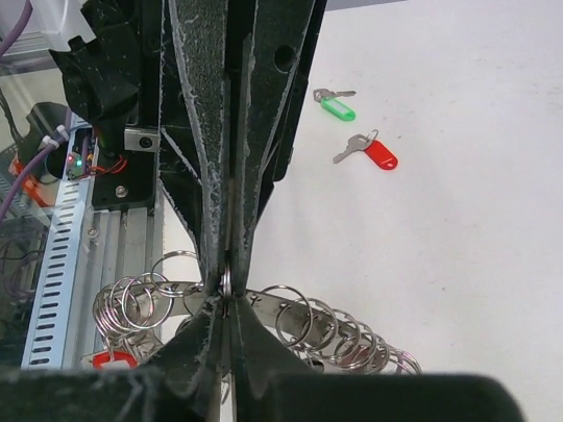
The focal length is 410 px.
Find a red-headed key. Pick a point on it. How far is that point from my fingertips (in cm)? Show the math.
Where the fingertips would meet: pixel (226, 301), depth ≈ 14.9 cm
Red-headed key: pixel (378, 153), depth ≈ 44.7 cm
Ahead = object depth − fingertip depth = 44.7 − 14.9 = 29.8 cm
Right of the fingertips ≈ 16.5 cm
Down from the fingertips ≈ -12.7 cm
Straight-line distance = √(ahead² + right² + down²) = √(29.8² + 16.5² + (-12.7)²) = 36.4 cm
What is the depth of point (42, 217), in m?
0.469
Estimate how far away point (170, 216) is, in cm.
43.3
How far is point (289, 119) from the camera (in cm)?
15.1
